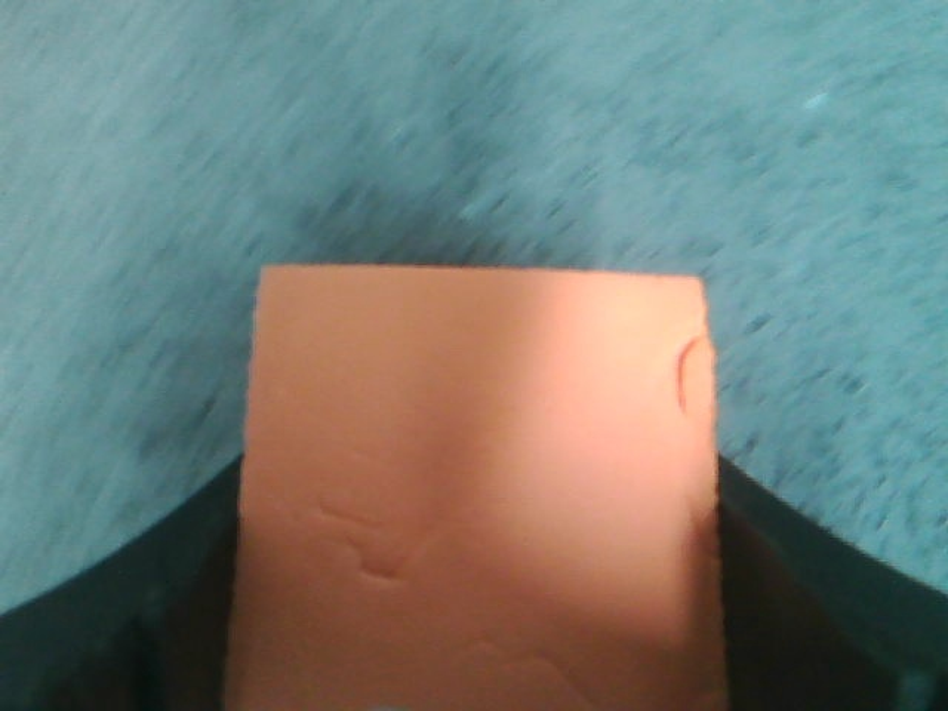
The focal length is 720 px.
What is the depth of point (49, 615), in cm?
6.8
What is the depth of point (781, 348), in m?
0.155
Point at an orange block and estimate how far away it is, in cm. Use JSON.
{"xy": [479, 495], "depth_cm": 9.1}
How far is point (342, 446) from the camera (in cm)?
9.3
